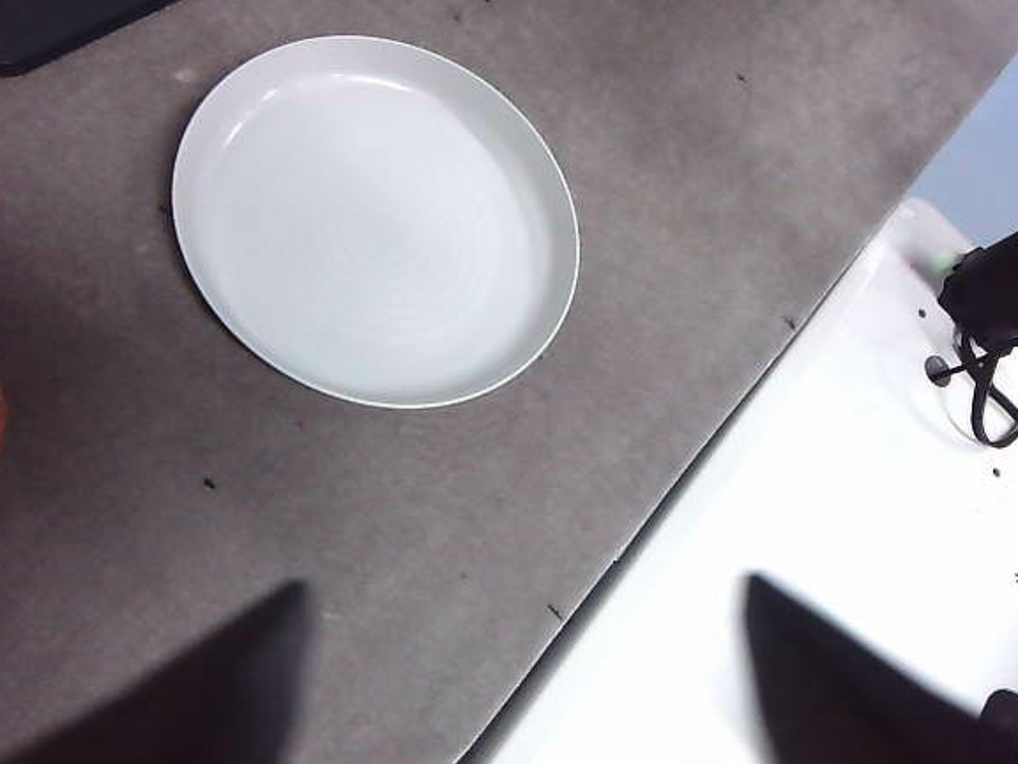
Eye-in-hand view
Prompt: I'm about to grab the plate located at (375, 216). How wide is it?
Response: 188 mm

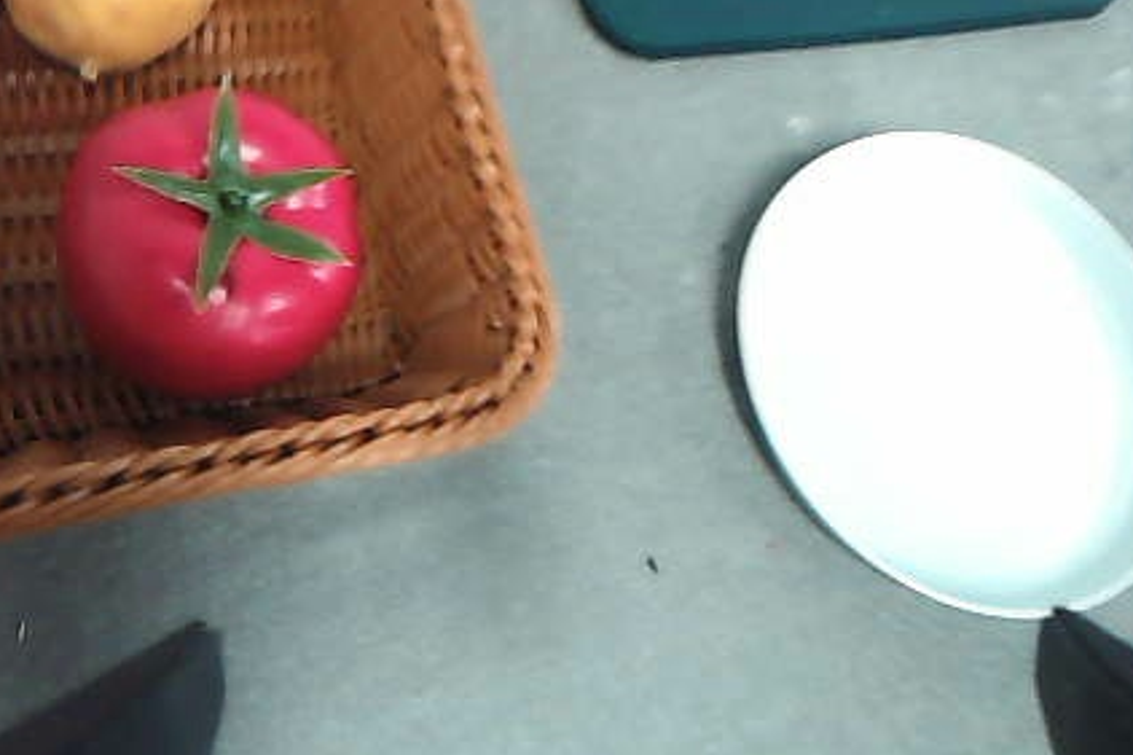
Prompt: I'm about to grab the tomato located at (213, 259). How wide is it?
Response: 73 mm

